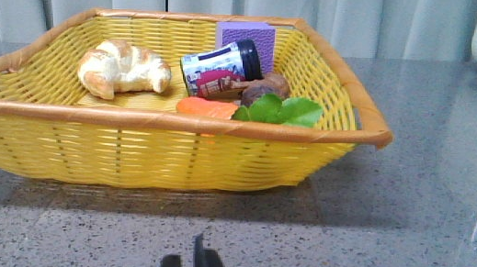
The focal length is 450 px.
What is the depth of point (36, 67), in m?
0.435
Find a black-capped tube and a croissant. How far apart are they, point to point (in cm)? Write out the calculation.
Black-capped tube: pixel (221, 67), depth ≈ 45.2 cm
Croissant: pixel (123, 67), depth ≈ 47.8 cm
Gap in the image plane ≈ 10.1 cm
Depth gap = 47.8 - 45.2 = 2.6 cm
Straight-line distance = √(gap in the image plane² + depth gap²) = √(10.1² + 2.6²) = 10.4 cm
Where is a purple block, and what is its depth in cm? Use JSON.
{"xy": [264, 38], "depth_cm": 49.5}
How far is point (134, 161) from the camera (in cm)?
27.5
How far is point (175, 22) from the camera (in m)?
0.578
